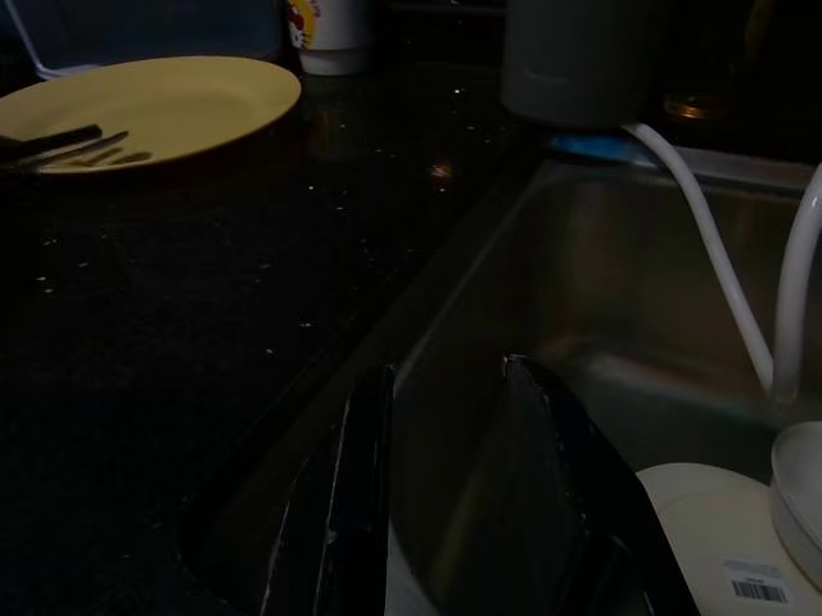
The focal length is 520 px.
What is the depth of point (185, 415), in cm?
15.8
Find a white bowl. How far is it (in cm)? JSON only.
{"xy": [798, 448], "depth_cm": 33.5}
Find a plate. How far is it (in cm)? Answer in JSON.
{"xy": [181, 108], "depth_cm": 38.5}
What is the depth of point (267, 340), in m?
0.187
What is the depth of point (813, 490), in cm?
31.8
